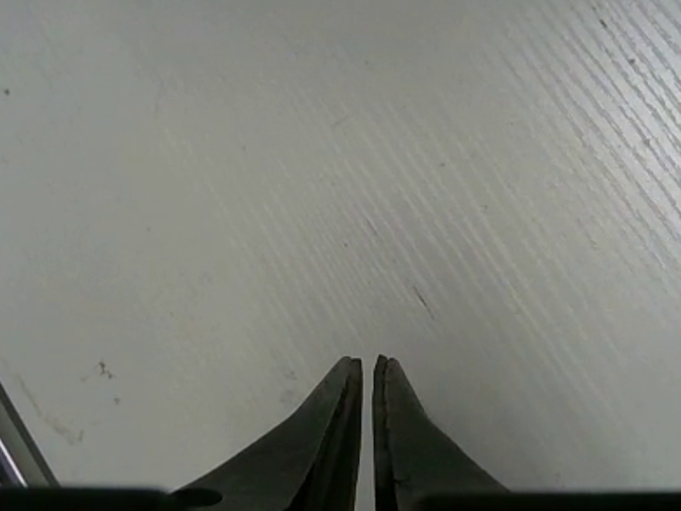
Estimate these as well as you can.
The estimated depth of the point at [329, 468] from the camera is 3.5 inches.
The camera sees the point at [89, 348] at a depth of 9.9 inches.
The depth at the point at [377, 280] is 8.5 inches.
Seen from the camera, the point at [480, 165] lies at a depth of 8.1 inches.
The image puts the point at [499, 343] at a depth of 8.0 inches.
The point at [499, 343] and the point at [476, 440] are 1.2 inches apart.
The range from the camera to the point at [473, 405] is 8.1 inches.
